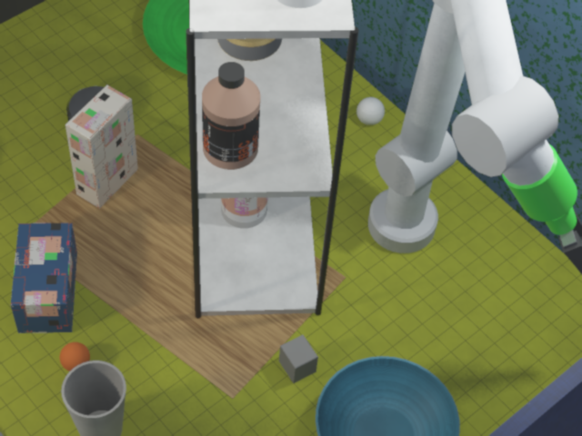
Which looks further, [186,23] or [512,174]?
[186,23]

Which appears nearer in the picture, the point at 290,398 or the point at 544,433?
the point at 544,433

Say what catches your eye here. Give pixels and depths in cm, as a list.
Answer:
- cup (95,398): 156.4 cm
- box (103,145): 168.5 cm

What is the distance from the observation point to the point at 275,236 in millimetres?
1747

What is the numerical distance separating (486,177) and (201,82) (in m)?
0.549

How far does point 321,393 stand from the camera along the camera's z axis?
1.567m

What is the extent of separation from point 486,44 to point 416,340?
1.734ft

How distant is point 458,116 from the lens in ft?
4.125

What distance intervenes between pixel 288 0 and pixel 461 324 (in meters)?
0.630

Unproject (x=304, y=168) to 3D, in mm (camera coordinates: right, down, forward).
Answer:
(16, -60, 1474)

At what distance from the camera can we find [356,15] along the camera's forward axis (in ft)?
6.343

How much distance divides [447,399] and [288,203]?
387mm

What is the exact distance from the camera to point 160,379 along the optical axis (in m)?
1.621

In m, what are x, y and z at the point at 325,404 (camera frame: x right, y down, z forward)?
(0.044, 0.241, 1.572)

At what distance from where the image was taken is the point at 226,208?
1.730m

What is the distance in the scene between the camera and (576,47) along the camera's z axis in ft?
5.146

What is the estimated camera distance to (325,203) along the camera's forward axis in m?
1.801
